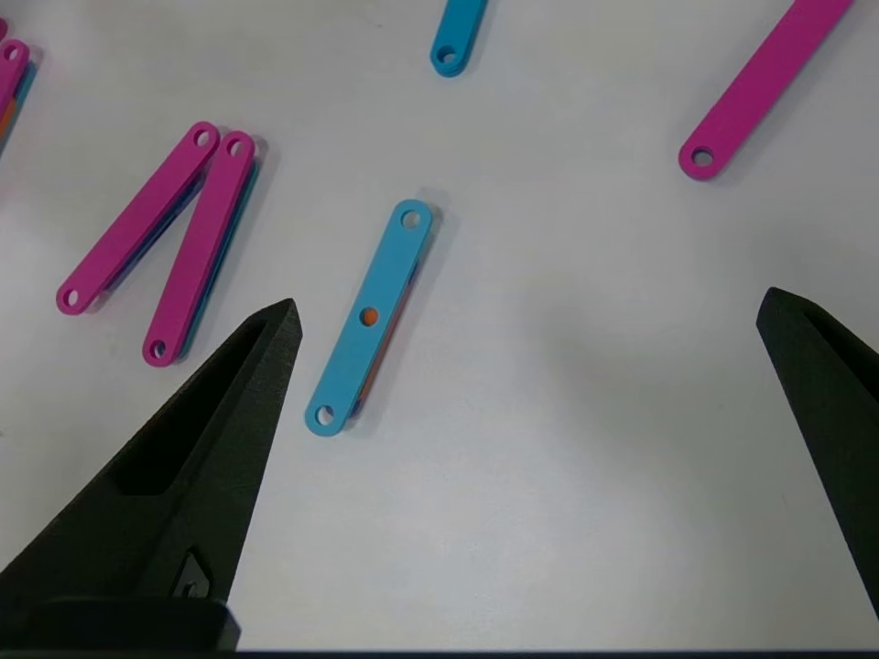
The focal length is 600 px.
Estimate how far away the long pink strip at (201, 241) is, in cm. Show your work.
Physical size ≈ 12.8 cm
Endpoints: (155, 365), (243, 133)
Size in the image = sqrt((243 - 155)^2 + (365 - 133)^2) = 248 px
Depth = focal length * physical size / size in the image = 600 * 12.8 / 248 = 31.0 cm
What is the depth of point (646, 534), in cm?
25.0
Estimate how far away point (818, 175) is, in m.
0.258
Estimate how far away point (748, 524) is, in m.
0.242
